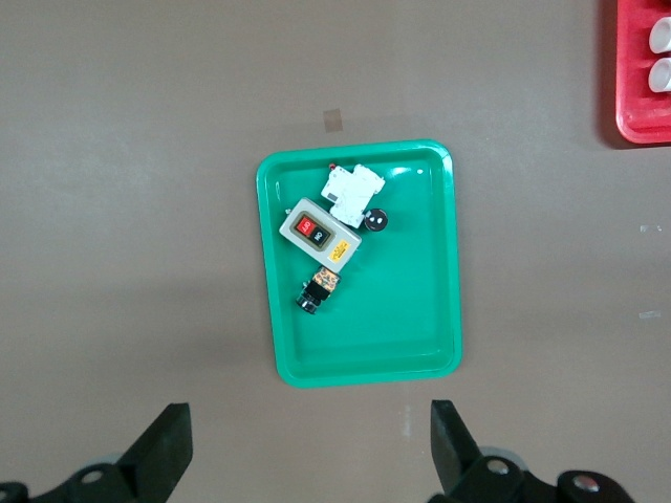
the green tray located at x=388, y=325 width across:
0.262m
Distance (the green tray located at x=388, y=325, the red tray located at x=642, y=109):
0.459m
the green tray located at x=388, y=325 camera depth:
0.596m
